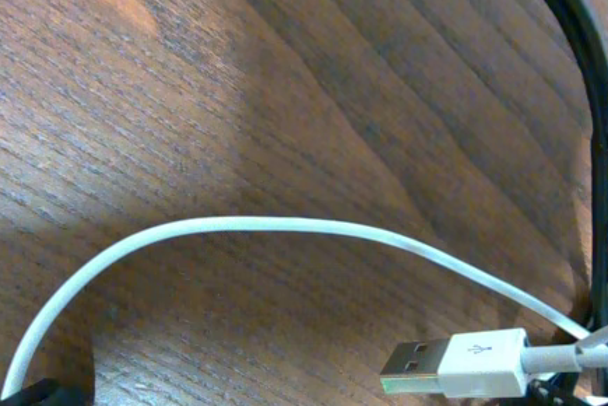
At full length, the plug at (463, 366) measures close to 0.03 meters.
